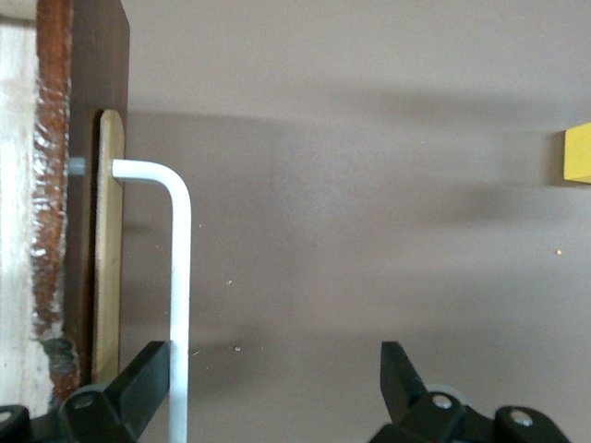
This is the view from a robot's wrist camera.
Input: Using depth, how far is pixel (289, 413) from pixel (143, 139)? Round it.
Output: Best guess: 25 centimeters.
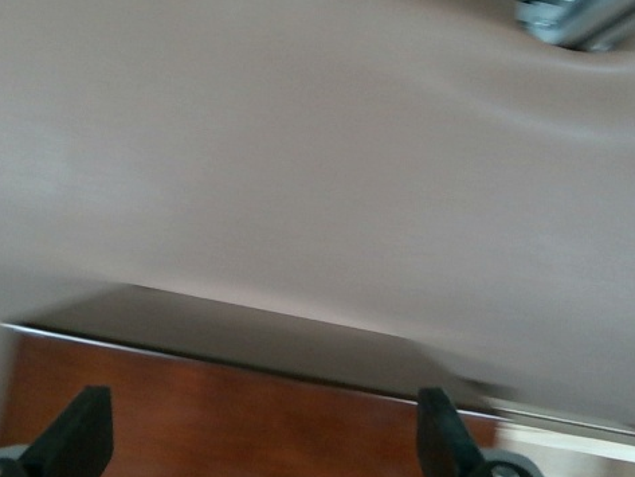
Input: Using depth, how far is pixel (108, 333) from pixel (138, 278)? Round it.
Output: Best guess: 20 centimeters.
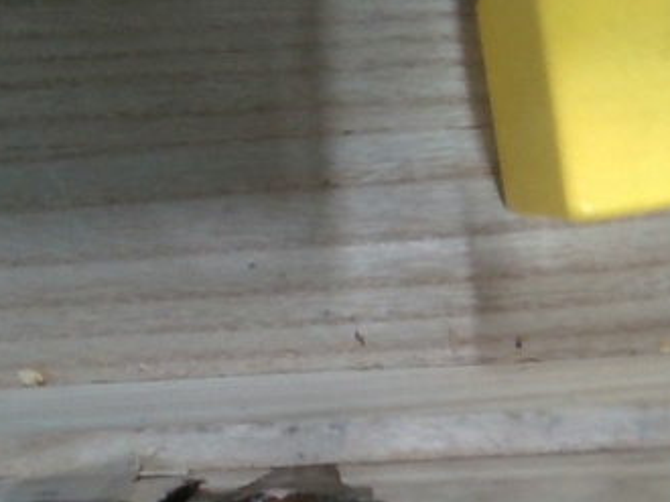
Input: Using depth, how far is pixel (561, 291) from pixel (122, 474)? Round it.
Output: Best guess: 12 centimeters.
